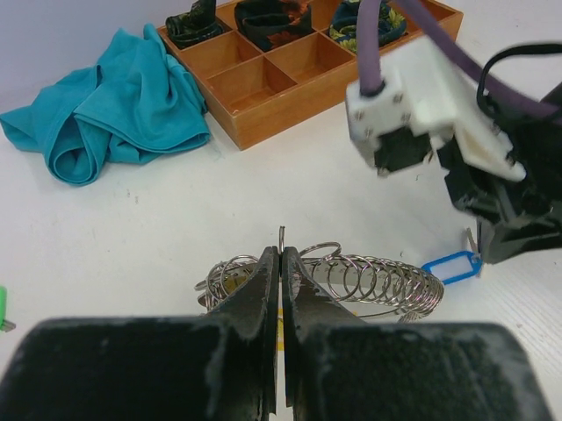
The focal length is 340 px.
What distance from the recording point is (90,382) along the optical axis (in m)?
0.030

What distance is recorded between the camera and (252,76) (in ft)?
1.429

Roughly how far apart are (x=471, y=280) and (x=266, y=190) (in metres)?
0.204

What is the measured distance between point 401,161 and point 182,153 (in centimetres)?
30.8

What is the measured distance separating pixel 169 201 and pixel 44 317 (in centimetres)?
14.9

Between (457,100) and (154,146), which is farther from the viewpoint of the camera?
(154,146)

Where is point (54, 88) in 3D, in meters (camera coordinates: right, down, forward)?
(-0.282, -0.148, 0.412)

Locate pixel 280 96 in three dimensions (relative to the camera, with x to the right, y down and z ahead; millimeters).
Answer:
(-6, -123, 369)

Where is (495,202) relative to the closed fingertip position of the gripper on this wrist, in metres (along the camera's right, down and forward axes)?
(0.100, -0.023, 0.010)

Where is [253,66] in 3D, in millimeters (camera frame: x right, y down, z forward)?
(-41, -179, 426)

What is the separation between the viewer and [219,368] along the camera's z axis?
3.2cm

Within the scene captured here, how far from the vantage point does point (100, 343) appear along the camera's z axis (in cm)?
3.2

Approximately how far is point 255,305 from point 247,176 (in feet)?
0.962

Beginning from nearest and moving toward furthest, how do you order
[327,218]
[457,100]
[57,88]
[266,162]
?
1. [457,100]
2. [327,218]
3. [266,162]
4. [57,88]

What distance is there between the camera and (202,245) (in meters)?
0.323

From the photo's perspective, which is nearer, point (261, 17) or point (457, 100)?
point (457, 100)

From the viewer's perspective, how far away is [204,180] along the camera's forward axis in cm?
37.3

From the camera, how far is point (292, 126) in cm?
41.1

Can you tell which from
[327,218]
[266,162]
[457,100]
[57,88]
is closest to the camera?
[457,100]

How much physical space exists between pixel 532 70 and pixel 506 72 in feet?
0.106

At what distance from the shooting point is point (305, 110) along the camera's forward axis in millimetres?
405

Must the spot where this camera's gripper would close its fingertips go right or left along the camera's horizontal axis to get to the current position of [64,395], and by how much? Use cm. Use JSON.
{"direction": "left", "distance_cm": 1.7}

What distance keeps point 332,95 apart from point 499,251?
0.261 metres

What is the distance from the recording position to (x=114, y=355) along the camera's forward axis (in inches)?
1.24

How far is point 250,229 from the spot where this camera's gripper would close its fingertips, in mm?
183

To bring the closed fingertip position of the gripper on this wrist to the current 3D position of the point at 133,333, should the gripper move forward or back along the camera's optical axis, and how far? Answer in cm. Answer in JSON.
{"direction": "back", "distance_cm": 11.6}

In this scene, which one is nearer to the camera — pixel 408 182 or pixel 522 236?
pixel 522 236
